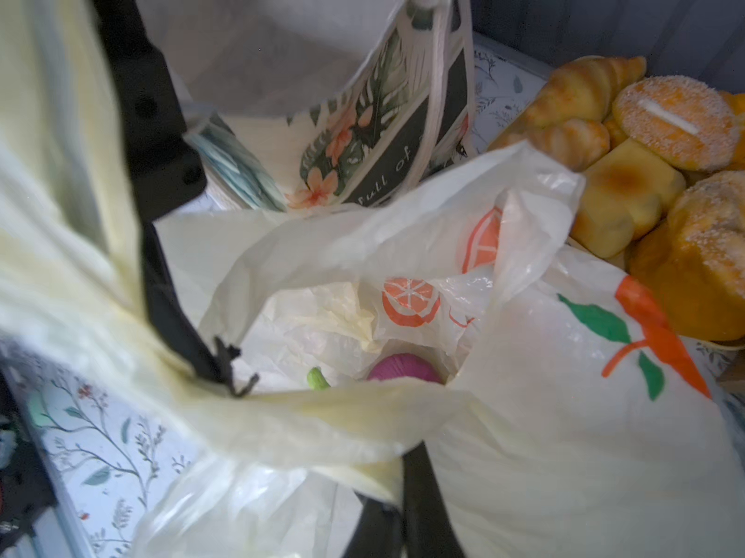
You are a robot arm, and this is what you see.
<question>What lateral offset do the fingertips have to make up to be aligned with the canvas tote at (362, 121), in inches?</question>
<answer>left by 1.1 in</answer>
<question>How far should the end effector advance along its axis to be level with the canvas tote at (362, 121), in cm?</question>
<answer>17.4 cm</answer>
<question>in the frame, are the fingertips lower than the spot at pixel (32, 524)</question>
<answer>no</answer>
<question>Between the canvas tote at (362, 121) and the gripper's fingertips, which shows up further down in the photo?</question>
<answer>the gripper's fingertips</answer>
